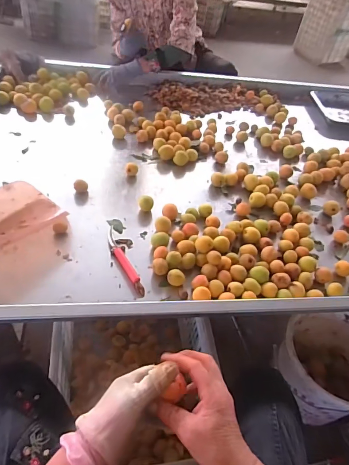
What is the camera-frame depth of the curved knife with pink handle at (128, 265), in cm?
75.0
